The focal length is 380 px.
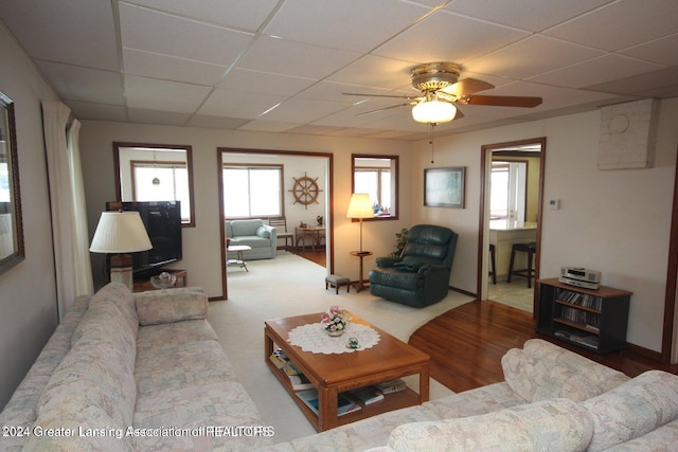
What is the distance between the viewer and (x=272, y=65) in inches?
99.4

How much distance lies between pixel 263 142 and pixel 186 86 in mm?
2347

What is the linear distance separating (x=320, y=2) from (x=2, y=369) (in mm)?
2152

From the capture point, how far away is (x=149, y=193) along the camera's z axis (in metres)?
8.86

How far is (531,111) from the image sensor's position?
13.1ft

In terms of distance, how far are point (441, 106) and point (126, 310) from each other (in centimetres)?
249

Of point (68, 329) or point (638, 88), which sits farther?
point (638, 88)

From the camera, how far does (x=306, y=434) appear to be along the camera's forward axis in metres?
2.38

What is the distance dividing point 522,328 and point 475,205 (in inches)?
73.7

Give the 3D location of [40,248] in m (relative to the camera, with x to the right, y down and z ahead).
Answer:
(-1.88, 0.14, 2.42)

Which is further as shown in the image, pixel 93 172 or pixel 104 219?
pixel 93 172

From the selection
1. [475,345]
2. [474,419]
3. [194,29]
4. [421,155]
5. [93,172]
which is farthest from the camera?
[421,155]

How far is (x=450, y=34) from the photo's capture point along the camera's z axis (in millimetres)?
2008

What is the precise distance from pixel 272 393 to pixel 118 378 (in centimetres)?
139

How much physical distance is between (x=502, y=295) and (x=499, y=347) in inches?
79.9

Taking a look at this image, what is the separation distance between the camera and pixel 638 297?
3631mm

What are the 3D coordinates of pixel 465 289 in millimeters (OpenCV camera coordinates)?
(1885, 946, 5707)

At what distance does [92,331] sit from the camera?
1.87m

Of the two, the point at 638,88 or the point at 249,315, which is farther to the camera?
the point at 249,315

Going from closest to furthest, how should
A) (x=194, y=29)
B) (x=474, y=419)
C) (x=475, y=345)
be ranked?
(x=474, y=419)
(x=194, y=29)
(x=475, y=345)

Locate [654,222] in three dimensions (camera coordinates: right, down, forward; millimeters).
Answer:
(2878, -29, 3500)

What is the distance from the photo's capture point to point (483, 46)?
218 centimetres

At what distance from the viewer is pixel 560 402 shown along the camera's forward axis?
1210 millimetres
